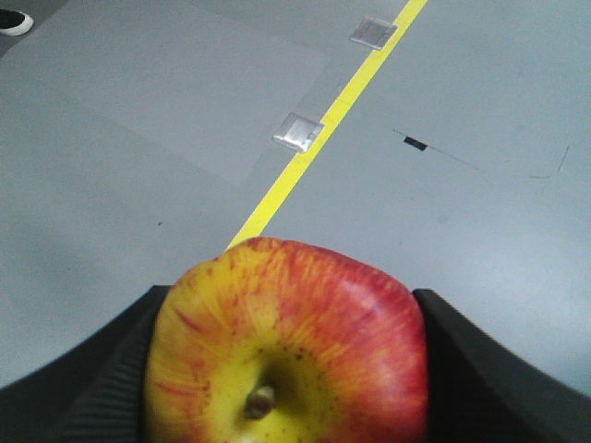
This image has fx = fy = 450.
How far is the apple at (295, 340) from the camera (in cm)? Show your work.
Physical size ≈ 6.0 cm
Edges: (151, 340), (425, 340)
Size in pixels = 425 − 151 = 274 px
Depth = focal length × physical size ÷ size in pixels = 450 × 6.0 ÷ 274 = 9.9 cm
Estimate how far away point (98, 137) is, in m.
1.476
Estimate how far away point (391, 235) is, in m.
1.192
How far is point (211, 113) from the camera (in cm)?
146.5
